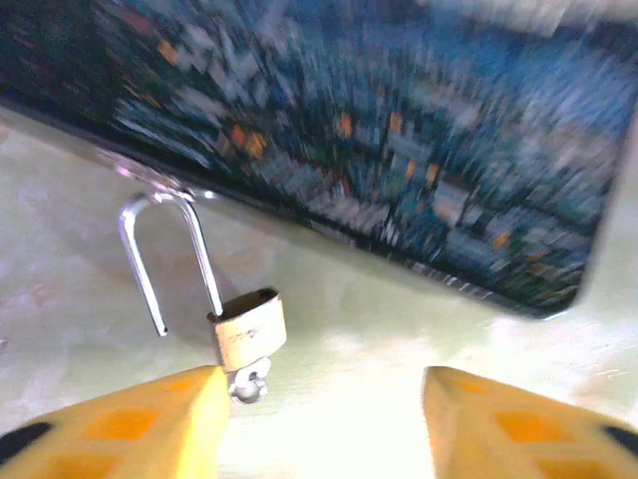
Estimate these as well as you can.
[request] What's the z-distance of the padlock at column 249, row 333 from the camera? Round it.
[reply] 16cm.
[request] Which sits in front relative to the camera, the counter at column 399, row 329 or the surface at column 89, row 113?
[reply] The surface at column 89, row 113.
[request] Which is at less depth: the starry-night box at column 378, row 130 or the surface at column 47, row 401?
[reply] The starry-night box at column 378, row 130.
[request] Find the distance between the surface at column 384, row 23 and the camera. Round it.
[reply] 10cm.
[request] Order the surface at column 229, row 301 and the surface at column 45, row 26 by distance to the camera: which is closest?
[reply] The surface at column 45, row 26.
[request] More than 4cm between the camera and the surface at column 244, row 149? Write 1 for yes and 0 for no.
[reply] 1
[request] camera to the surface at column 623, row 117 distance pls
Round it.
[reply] 11cm.
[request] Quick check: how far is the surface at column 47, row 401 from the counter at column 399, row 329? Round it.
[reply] 16cm.
